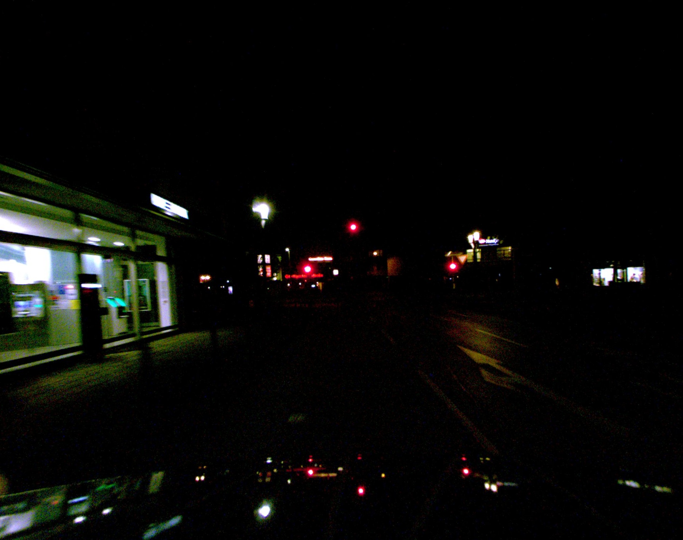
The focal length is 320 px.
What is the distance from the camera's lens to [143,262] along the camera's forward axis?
1012 centimetres

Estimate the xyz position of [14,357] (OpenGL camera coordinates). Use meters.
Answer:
(-9.37, -2.53, -9.42)

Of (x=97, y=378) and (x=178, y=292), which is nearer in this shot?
(x=97, y=378)

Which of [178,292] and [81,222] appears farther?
[178,292]

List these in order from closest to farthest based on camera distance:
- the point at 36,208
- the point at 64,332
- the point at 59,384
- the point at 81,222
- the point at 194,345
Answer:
the point at 59,384 < the point at 36,208 < the point at 81,222 < the point at 194,345 < the point at 64,332

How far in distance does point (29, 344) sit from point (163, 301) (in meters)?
3.63

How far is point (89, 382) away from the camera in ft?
19.9

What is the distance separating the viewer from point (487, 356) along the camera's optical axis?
7036 mm

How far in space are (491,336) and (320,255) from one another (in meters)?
53.1

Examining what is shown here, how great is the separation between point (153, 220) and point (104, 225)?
173 centimetres

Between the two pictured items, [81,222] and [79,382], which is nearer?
[79,382]

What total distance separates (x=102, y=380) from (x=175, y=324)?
5762 millimetres

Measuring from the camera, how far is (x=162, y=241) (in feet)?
38.8

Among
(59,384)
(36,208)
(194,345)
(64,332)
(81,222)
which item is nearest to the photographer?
(59,384)

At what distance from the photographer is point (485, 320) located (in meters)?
13.4

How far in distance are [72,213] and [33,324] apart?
15.9ft

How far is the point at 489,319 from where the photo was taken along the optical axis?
13908 mm

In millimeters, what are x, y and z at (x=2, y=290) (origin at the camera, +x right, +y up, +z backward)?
(-6456, -410, -6365)

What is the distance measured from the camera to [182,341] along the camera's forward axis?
10530mm

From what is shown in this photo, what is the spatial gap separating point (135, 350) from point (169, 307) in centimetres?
274

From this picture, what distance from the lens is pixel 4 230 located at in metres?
8.04

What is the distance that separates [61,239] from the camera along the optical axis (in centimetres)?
981

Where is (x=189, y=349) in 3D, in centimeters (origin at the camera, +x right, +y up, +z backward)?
(-418, -223, -903)
